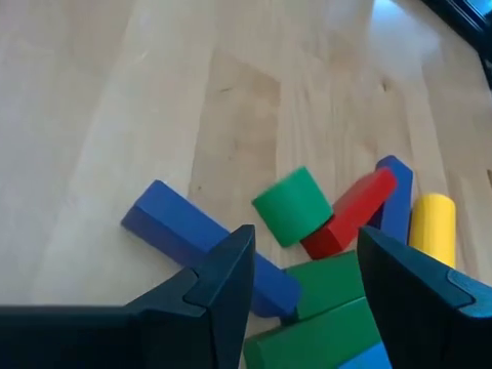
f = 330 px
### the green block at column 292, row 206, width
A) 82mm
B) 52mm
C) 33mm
C

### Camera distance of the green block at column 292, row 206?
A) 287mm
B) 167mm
B

